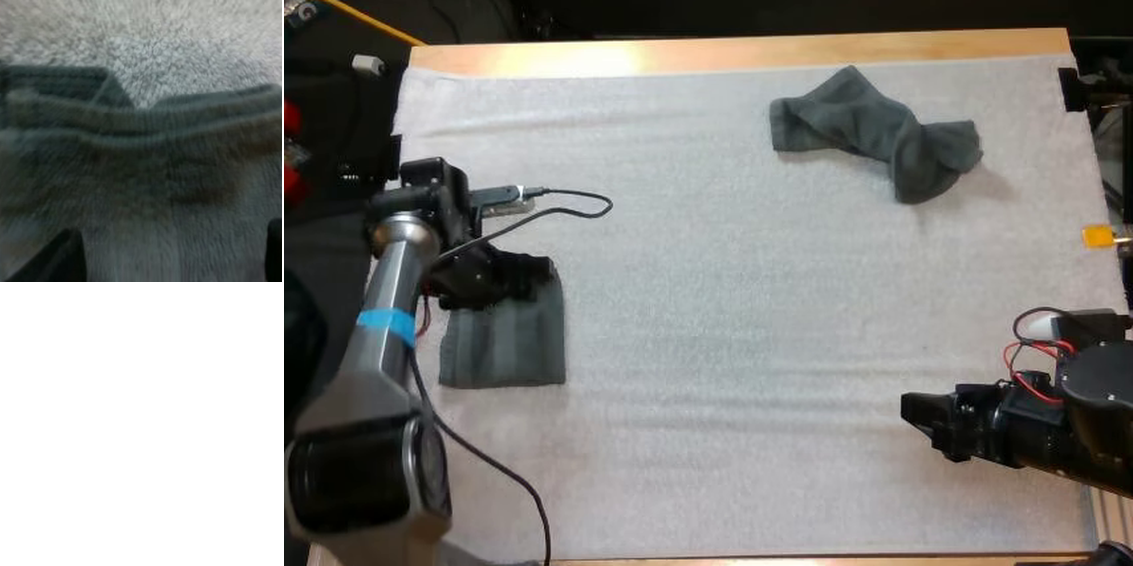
Which object lies further away from the lens, the point at x=173, y=136 or the point at x=121, y=26?
point at x=121, y=26
the camera and the folded towel @ x=151, y=177 more than 25 centimeters apart? Return a boolean.
false
What's the range from the camera to the point at x=30, y=202? Measure in cm. No need to be exact. Number only.
11
How far does the point at x=12, y=112 lie from the point of view of this shot? Measure in cm. No need to be exact. Number only.
11
